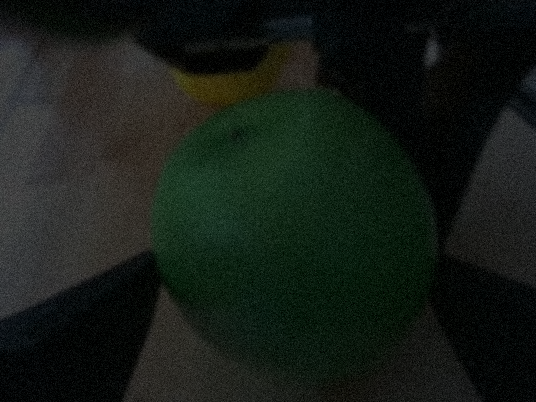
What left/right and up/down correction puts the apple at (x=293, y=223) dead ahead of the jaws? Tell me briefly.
Approximately 0.4 cm left and 2.6 cm up.

